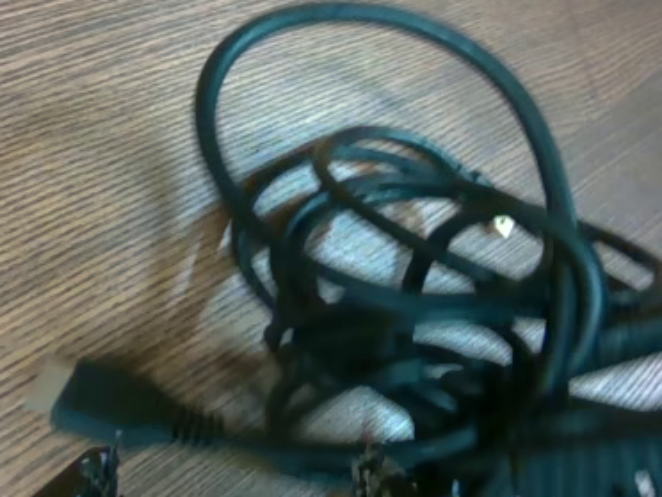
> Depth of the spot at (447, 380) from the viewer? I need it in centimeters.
14.4
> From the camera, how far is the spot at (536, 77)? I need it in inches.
12.3
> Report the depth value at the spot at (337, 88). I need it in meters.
0.227
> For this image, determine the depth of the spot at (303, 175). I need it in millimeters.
211
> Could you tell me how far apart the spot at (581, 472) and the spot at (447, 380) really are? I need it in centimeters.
3.8
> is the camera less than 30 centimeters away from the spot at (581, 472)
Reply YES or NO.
YES
